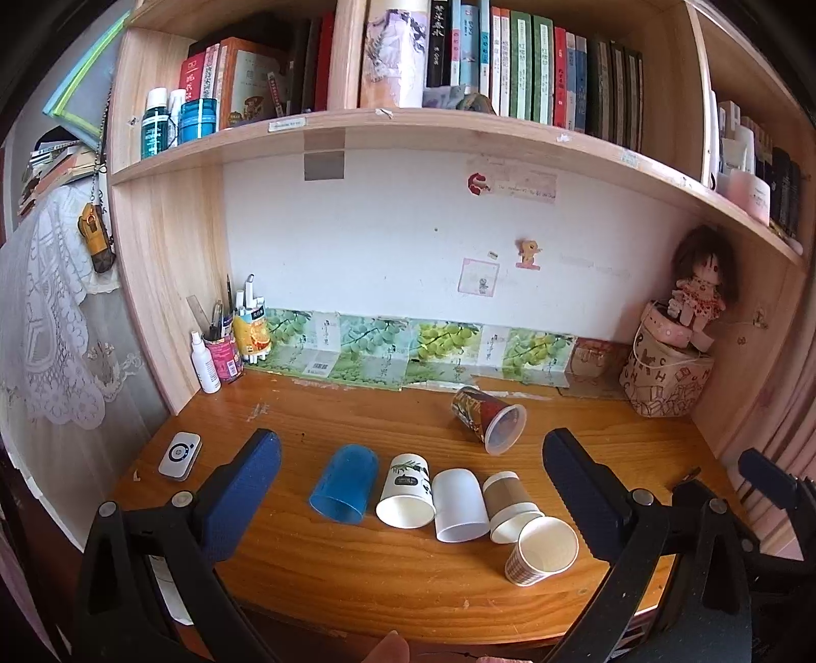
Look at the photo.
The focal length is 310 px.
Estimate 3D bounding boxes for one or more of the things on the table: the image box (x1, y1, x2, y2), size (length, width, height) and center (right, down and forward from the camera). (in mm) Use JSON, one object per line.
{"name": "white paper cup", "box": [505, 516, 579, 586], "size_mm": [73, 70, 84], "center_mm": [145, 259, 267]}
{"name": "white paper cup", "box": [432, 468, 490, 543], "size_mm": [84, 58, 54], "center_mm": [62, 226, 350]}
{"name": "white paper cup", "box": [376, 453, 436, 529], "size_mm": [82, 70, 67], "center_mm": [-2, 205, 367]}
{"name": "blue plastic cup", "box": [309, 444, 378, 524], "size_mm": [88, 73, 57], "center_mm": [-82, 203, 375]}

